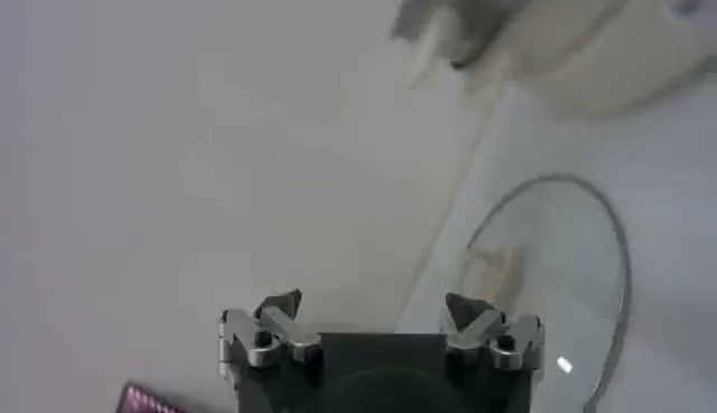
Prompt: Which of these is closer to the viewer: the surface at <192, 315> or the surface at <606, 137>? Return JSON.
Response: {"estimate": "surface at <606, 137>"}

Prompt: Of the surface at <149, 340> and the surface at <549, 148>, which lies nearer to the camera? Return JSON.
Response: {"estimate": "surface at <549, 148>"}

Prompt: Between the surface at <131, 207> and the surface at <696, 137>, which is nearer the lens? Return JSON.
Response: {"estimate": "surface at <696, 137>"}

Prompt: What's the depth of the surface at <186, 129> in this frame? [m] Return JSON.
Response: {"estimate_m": 0.608}

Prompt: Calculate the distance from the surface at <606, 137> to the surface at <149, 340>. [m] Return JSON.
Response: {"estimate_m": 0.779}

